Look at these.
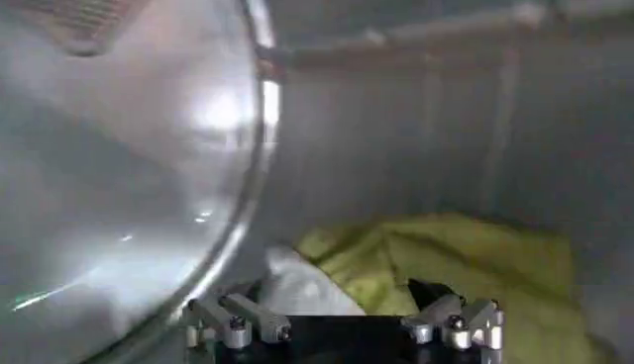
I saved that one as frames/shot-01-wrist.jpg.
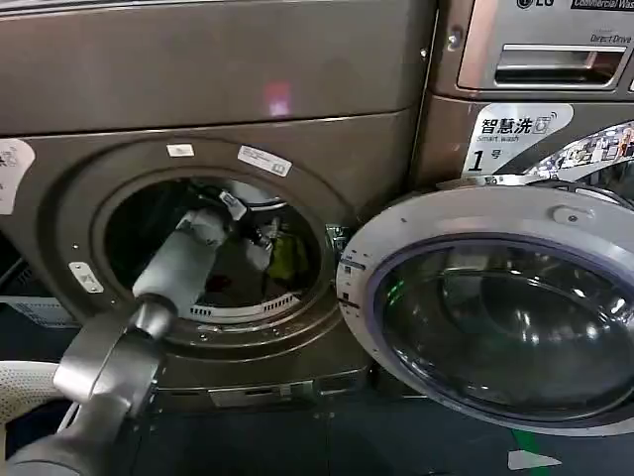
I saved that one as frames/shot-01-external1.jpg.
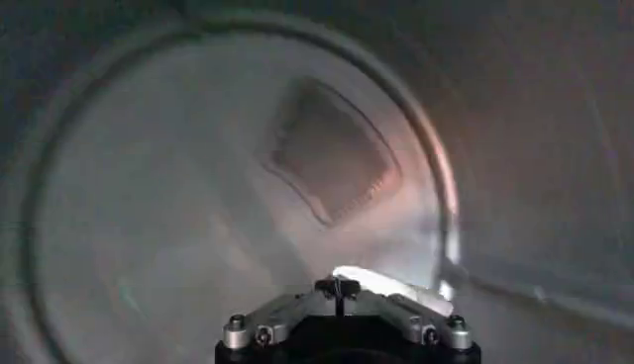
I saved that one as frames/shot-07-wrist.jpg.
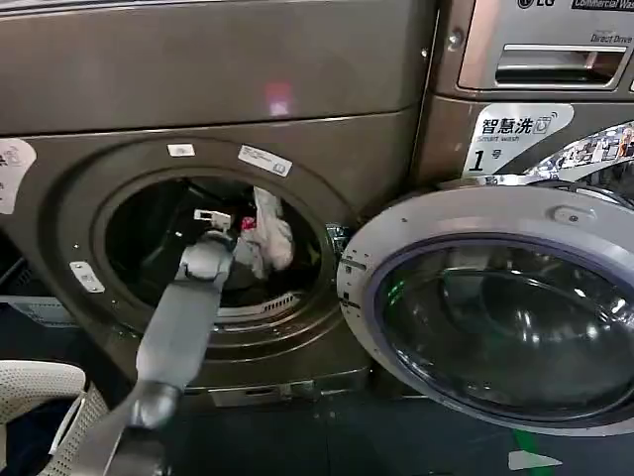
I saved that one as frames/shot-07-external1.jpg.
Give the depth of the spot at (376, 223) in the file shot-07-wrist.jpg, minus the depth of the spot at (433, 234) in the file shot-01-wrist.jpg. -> 0.285 m
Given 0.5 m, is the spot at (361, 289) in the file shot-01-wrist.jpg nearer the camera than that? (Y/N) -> Y
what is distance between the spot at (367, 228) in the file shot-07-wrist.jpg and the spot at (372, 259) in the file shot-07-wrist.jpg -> 0.051 m
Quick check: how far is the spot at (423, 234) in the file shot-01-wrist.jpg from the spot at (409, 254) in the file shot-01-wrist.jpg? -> 0.021 m
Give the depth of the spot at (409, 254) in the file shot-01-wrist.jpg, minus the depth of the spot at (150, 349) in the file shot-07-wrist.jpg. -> -0.192 m
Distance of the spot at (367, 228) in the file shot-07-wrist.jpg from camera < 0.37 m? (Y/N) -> N
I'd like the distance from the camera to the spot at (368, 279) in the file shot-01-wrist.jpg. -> 0.282 m
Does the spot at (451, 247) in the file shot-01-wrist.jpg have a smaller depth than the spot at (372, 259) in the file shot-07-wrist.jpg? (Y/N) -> Y
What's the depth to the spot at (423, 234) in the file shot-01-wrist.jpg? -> 0.270 m
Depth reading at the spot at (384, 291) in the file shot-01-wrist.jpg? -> 0.276 m
